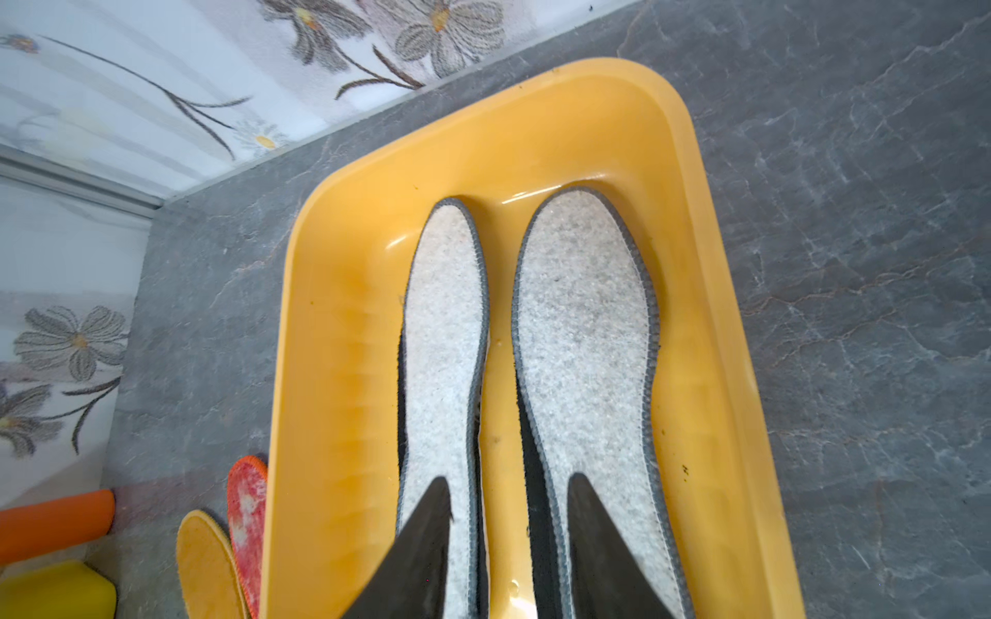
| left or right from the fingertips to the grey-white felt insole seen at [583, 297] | Right. |
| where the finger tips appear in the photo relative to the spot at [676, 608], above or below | Above. |
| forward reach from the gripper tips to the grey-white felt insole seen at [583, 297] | 11.3 centimeters. |
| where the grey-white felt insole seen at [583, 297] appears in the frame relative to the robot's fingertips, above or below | Above. |
